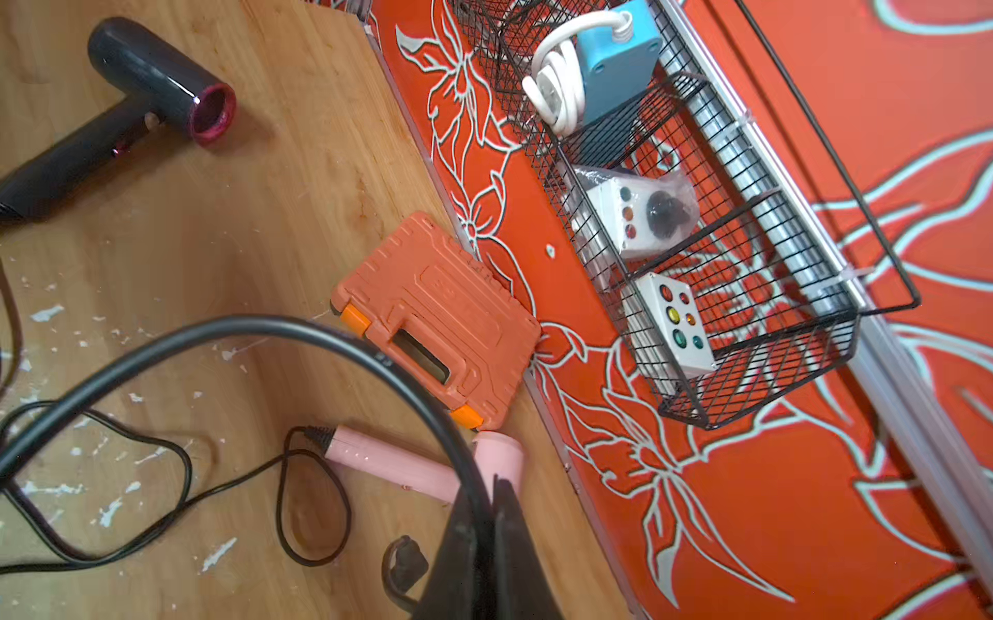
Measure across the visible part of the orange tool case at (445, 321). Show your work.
True size ≈ 24.8 cm
Edges: (371, 256), (517, 385)
Apparent size = √((517 − 371)² + (385 − 256)²) = 195 px
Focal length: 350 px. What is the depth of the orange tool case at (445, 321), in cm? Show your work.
Distance from the camera = focal length × true size / apparent size = 350 × 24.8 / 195 = 44.5 cm
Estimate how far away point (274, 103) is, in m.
0.420
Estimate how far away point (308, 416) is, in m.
0.400
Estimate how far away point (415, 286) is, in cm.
43.4
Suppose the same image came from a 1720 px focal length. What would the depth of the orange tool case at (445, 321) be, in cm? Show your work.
Distance from the camera = focal length × true size / apparent size = 1720 × 24.8 / 195 = 218.7 cm
